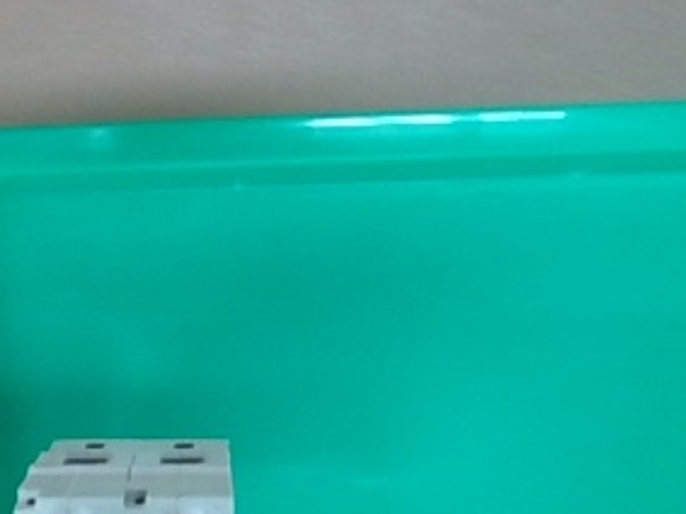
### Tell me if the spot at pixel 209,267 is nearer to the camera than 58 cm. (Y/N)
Y

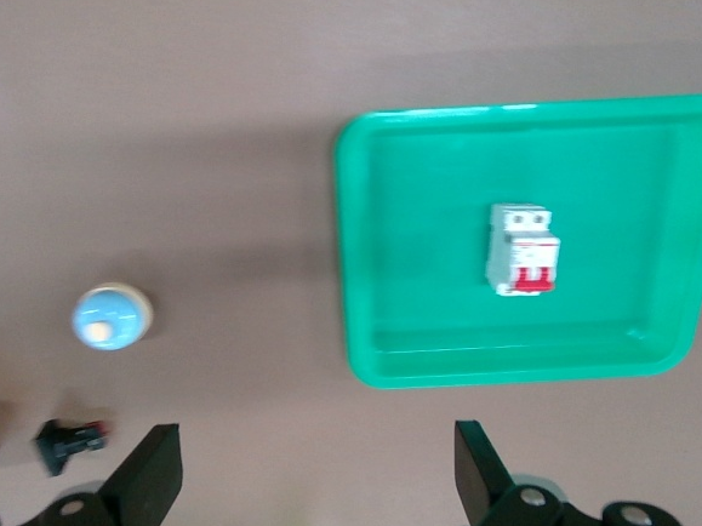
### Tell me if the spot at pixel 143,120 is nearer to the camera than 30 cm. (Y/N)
N

